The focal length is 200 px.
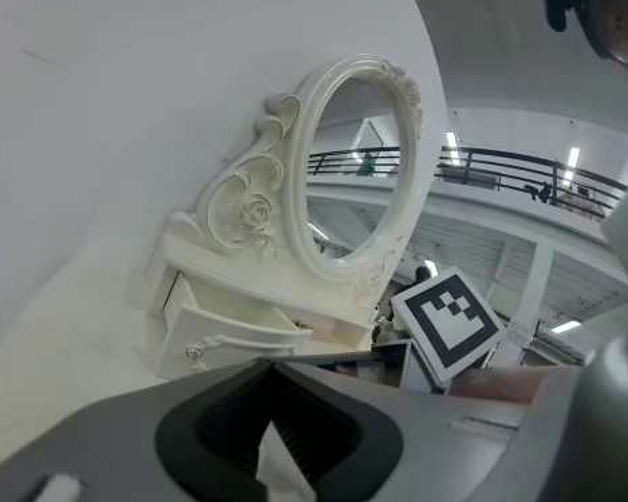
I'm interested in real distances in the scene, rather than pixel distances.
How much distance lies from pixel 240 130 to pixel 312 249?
0.951ft

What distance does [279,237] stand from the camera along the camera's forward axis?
41.0cm

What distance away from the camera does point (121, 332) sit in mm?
203

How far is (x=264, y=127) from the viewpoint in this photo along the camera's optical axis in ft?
1.090

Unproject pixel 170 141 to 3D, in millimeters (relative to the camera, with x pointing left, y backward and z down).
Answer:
(221, -254, -185)

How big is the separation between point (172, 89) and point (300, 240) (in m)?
0.372

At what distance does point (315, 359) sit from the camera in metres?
0.134

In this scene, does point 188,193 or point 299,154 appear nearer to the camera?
point 188,193

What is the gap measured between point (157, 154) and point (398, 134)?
2.502 ft

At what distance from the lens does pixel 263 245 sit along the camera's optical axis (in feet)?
1.273

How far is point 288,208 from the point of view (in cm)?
39.4

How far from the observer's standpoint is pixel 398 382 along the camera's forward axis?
0.118 m

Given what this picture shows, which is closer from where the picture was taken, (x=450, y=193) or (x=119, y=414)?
(x=119, y=414)

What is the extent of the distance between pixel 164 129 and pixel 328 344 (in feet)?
2.131

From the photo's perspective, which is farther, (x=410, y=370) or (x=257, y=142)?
(x=257, y=142)

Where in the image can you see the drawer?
[230, 333]

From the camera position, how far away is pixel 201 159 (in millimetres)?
296

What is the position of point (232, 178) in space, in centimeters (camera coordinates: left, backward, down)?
(12.9, -30.3, -12.1)
